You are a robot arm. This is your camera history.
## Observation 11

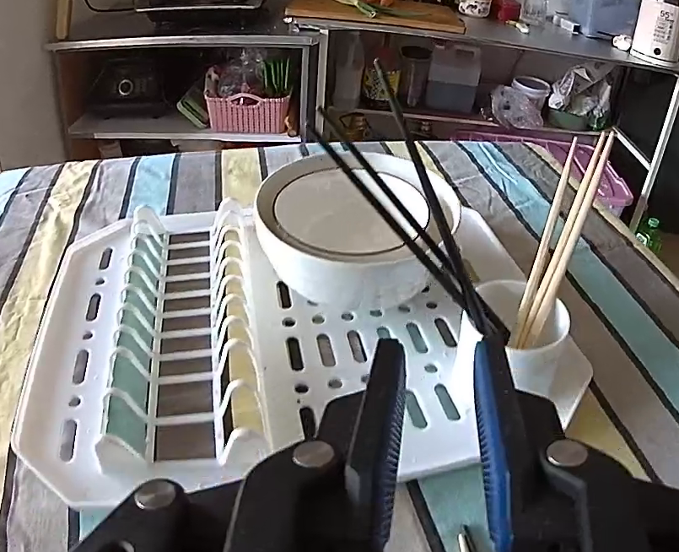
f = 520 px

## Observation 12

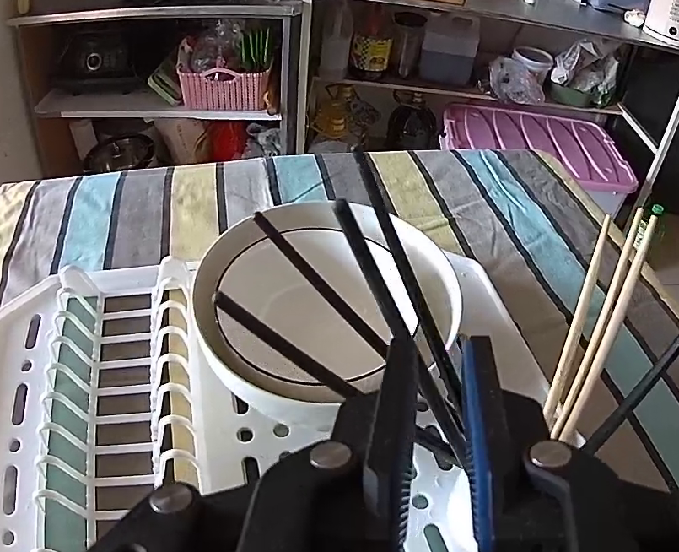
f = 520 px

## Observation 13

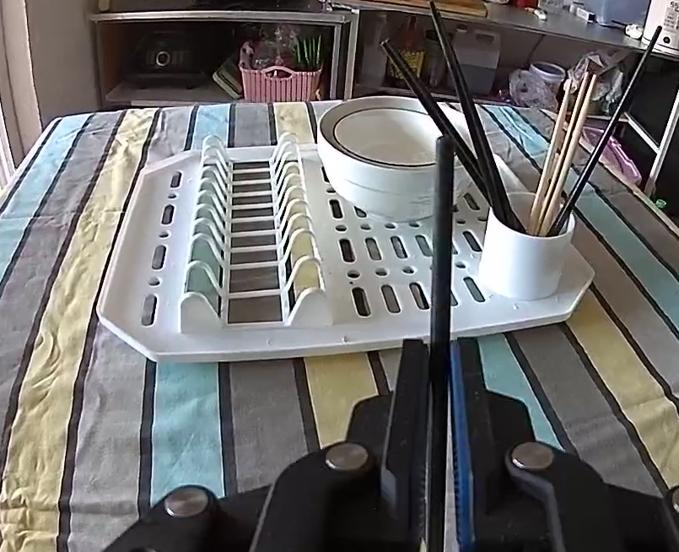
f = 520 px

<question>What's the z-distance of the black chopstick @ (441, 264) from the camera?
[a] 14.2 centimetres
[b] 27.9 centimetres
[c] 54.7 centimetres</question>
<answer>a</answer>
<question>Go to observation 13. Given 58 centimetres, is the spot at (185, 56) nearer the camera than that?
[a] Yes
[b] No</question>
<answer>b</answer>
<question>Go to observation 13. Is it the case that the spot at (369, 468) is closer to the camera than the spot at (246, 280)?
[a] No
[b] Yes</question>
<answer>b</answer>
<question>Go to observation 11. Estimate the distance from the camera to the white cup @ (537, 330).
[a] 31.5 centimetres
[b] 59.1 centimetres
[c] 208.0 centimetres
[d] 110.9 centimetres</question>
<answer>a</answer>
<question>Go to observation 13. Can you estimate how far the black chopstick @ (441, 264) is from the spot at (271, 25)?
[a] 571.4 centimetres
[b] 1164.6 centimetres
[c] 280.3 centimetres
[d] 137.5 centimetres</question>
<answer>d</answer>
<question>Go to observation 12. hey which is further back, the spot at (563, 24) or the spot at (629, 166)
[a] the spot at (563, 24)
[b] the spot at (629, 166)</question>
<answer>b</answer>
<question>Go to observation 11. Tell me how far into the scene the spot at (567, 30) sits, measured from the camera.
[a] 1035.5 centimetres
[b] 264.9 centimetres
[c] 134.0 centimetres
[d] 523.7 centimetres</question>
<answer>c</answer>
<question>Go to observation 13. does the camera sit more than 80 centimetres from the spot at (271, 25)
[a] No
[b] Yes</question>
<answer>b</answer>
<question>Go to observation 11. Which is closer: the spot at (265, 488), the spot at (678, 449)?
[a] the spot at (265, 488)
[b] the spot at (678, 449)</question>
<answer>a</answer>
